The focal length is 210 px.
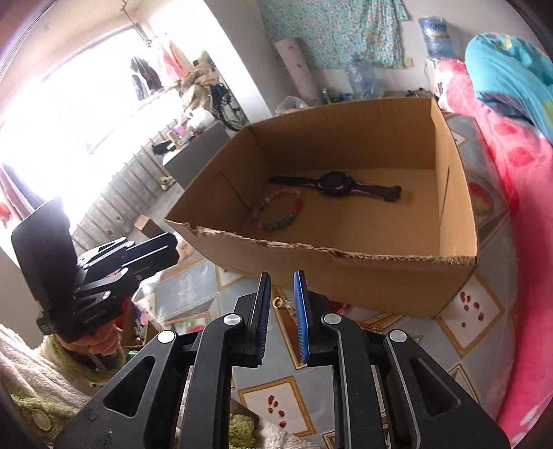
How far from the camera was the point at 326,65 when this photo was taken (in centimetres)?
156.7

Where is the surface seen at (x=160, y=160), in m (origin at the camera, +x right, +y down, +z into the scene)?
(-1.482, -0.809, 2.189)

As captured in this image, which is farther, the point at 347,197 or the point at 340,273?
the point at 347,197

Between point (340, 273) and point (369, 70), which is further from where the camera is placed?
point (369, 70)

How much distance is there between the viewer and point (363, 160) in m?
0.293

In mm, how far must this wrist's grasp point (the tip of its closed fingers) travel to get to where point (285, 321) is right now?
92

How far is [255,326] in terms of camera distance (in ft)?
0.253

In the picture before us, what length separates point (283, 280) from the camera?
0.195 meters

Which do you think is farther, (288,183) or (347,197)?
(288,183)

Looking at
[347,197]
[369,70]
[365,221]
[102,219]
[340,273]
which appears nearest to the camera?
[340,273]

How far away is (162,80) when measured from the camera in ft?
5.257

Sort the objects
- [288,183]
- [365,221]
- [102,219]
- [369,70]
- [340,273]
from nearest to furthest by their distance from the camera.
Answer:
[340,273]
[365,221]
[288,183]
[369,70]
[102,219]

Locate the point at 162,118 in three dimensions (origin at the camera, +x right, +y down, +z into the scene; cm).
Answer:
(-148.7, -134.4, 207.2)

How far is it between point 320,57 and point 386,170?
1.982 metres

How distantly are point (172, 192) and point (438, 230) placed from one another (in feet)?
7.525

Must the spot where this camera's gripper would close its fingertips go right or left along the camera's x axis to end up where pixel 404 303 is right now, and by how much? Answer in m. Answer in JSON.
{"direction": "right", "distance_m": 0.088}

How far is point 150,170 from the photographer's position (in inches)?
83.13

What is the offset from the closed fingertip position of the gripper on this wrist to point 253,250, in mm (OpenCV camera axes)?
(-23, -19, 29)

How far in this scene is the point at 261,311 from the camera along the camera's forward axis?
0.283ft

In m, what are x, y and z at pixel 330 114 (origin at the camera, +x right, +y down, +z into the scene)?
(0.067, -0.159, 0.263)

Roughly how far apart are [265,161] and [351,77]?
1736mm

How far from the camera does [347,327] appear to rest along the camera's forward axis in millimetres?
71

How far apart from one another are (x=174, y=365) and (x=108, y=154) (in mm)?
2598

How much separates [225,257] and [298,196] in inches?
5.88

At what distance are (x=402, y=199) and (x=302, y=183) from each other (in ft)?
0.503

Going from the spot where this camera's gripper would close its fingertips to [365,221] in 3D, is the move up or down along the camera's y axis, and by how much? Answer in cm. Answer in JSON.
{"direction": "up", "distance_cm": 4.3}

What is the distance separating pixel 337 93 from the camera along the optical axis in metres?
1.782
